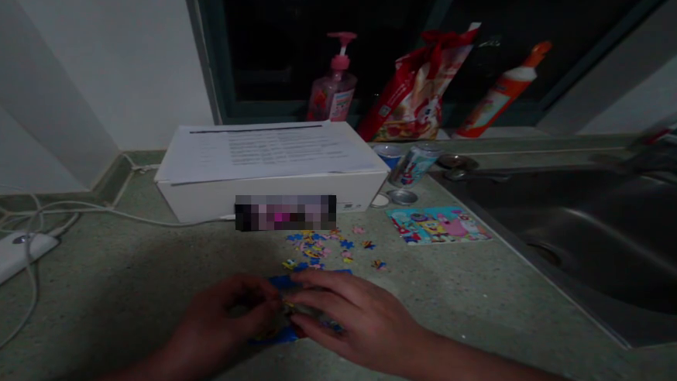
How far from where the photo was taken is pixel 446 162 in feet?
2.284

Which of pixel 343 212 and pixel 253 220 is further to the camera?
pixel 343 212

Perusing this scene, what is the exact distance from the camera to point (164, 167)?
306 mm

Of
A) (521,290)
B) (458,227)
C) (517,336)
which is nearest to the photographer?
(517,336)

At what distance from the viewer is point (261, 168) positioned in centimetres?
35.0

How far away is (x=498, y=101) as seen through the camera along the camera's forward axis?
66.5 cm

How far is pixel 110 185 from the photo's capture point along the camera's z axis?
372mm

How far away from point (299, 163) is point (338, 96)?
257 mm

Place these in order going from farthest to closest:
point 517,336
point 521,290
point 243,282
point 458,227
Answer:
point 458,227 > point 521,290 > point 517,336 > point 243,282

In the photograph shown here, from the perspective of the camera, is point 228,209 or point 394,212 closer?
point 228,209

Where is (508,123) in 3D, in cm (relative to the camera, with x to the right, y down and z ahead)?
(48.1, -25.3, 89.2)

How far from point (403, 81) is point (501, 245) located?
1.456 ft

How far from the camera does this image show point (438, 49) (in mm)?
539

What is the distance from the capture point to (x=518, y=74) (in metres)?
0.632

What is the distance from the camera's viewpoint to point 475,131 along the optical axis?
2.434ft

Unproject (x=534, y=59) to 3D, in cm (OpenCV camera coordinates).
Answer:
(36.7, -33.3, 62.1)

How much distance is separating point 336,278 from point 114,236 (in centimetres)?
37.9

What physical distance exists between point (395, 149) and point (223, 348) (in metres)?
0.456

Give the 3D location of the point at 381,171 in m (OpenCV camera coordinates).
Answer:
(0.059, -0.036, 0.392)

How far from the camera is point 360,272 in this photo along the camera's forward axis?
14.04 inches

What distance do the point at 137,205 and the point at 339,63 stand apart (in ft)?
1.732

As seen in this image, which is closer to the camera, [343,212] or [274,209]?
[274,209]

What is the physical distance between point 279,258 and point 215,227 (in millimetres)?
136
